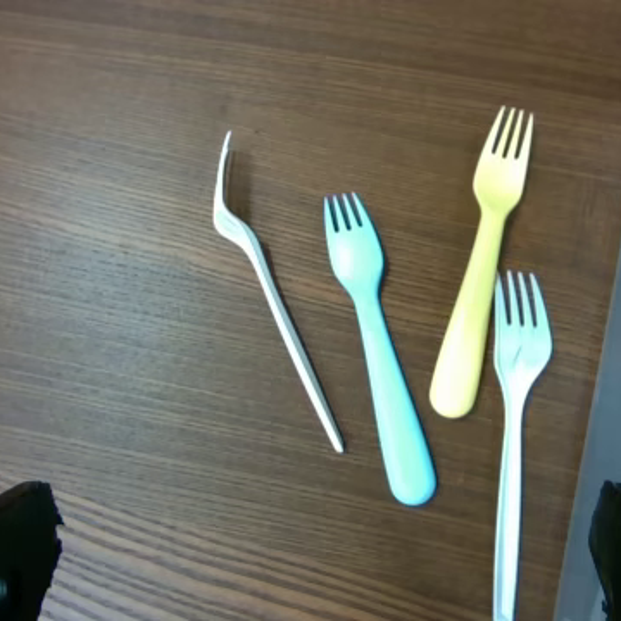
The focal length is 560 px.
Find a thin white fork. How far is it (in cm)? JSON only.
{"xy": [523, 335], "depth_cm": 26.6}
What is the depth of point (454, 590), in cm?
25.9
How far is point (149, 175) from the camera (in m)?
0.295
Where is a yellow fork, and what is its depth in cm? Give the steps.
Pixel: (504, 161)
Edges: (450, 415), (513, 110)
Size in the image = sqrt((513 - 450)^2 + (415 - 110)^2) = 311 px
Real size: about 16.4 cm
Depth = focal length * real size / size in the image = 560 * 16.4 / 311 = 29.5 cm
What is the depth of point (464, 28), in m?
0.307
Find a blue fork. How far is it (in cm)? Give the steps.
Pixel: (351, 232)
Edges: (341, 197), (421, 502)
Size in the image = sqrt((421 - 341)^2 + (502 - 197)^2) = 315 px
Real size: about 15.5 cm
Depth = focal length * real size / size in the image = 560 * 15.5 / 315 = 27.6 cm
